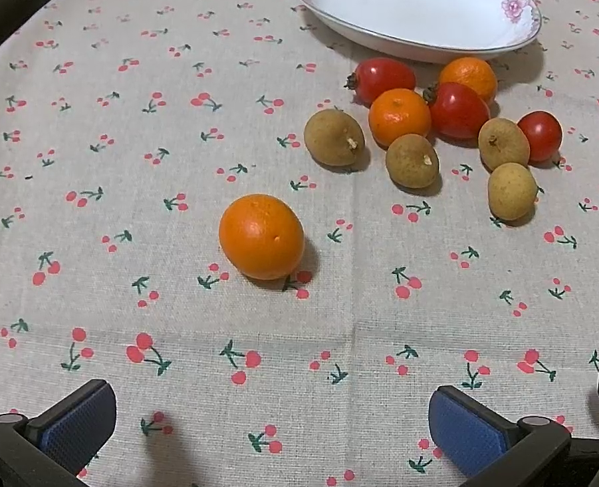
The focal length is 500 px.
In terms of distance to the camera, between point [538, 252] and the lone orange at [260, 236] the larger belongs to point [538, 252].
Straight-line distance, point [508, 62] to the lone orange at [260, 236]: 9.9 in.
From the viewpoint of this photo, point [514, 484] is 2.8 in away.
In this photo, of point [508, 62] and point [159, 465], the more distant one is point [508, 62].
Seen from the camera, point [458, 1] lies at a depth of 14.0 in.
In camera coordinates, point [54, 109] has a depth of 10.6 in.
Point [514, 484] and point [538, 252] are 7.1 in apart.
